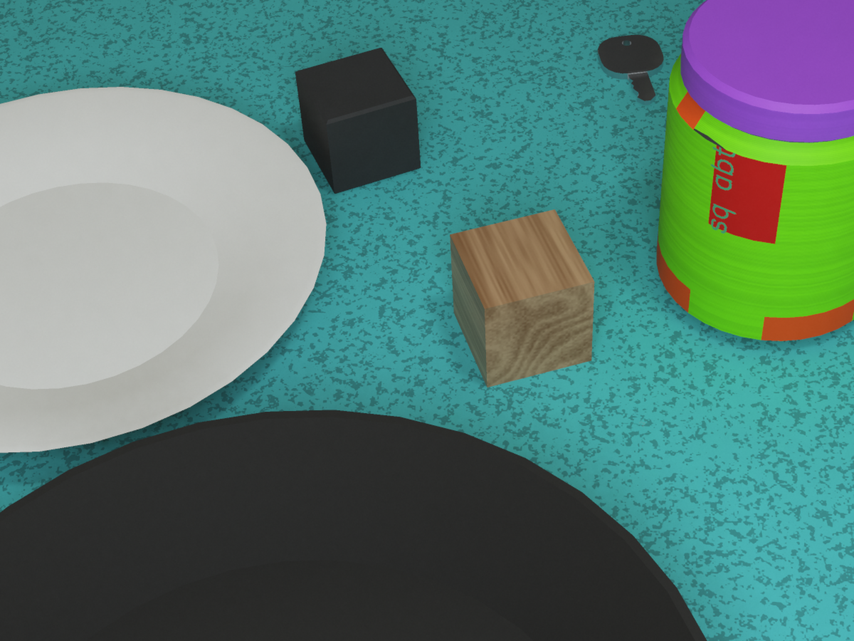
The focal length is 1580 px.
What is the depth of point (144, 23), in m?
0.719
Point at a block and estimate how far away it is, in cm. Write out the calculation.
Location: (522, 297)
Edges: (505, 222), (542, 372)
Apparent span = √((542 - 505)² + (372 - 222)²) = 154 px
True span ≈ 5.4 cm
Distance from the camera = focal length × true span / apparent span = 1580 × 5.4 / 154 = 55.4 cm
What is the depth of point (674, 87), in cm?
52.6
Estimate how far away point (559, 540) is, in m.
0.466
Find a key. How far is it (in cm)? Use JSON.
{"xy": [633, 63], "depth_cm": 67.5}
